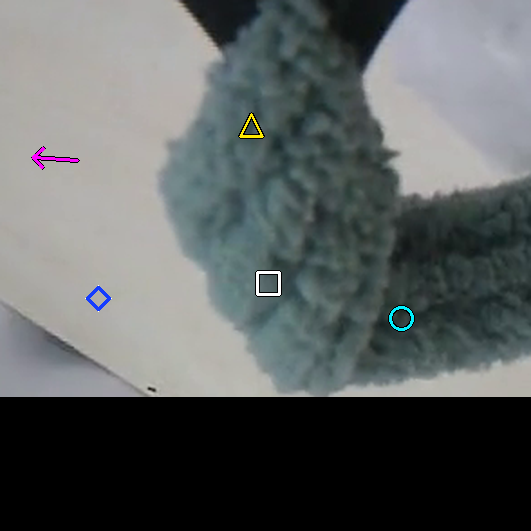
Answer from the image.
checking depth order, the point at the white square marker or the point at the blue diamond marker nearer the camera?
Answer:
The point at the white square marker.
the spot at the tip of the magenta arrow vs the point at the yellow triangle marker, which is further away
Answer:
The spot at the tip of the magenta arrow.
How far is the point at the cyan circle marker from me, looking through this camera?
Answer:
11.9 cm.
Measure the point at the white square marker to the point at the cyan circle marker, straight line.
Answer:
2.3 cm.
